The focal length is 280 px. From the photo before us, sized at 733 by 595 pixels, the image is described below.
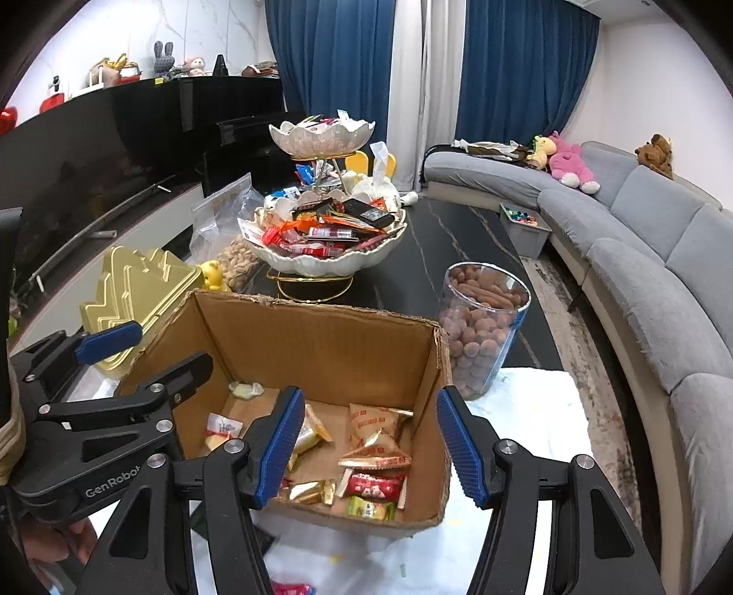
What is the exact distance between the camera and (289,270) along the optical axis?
397 millimetres

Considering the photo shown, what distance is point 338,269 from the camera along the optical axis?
0.39 m

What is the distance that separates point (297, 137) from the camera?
1.256ft

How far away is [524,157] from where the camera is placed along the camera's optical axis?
163.7 cm

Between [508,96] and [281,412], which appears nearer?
[281,412]

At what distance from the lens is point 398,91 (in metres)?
1.76

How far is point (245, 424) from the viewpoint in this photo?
0.917ft

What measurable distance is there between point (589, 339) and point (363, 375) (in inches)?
46.85

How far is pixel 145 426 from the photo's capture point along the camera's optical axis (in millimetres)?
76

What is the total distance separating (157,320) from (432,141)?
2.47 meters

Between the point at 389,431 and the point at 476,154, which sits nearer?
the point at 389,431

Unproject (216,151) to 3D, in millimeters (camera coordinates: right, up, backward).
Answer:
(-904, 958, -1264)

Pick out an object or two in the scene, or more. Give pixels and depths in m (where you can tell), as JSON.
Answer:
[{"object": "grey sofa", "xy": [641, 238]}, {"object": "box", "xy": [320, 338], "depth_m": 0.241}, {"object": "green packet", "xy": [371, 508], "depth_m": 0.212}, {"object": "nut jar", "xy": [481, 334], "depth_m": 0.270}, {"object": "bowl stand", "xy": [325, 247], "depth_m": 0.411}, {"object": "gold-wrapped sweet", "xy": [309, 492], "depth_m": 0.225}]

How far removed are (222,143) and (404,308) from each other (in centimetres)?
148.4

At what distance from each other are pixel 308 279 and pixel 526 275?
47.2cm

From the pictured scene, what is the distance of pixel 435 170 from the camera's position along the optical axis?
61.56 inches

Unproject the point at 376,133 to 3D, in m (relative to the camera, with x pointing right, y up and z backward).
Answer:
(0.046, 1.524, -2.017)

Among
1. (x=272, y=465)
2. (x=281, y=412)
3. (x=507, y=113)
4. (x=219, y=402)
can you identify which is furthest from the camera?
(x=507, y=113)
